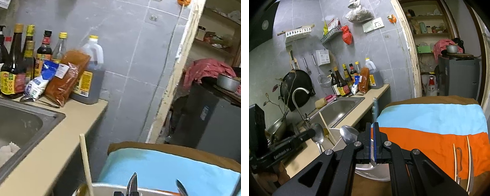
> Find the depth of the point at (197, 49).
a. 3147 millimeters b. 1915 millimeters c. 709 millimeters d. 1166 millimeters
b. 1915 millimeters
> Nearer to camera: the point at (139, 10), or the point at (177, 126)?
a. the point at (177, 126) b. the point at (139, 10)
b. the point at (139, 10)
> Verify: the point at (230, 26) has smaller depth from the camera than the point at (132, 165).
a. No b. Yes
a. No
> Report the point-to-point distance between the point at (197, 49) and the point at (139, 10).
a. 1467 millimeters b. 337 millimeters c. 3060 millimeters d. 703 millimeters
a. 1467 millimeters
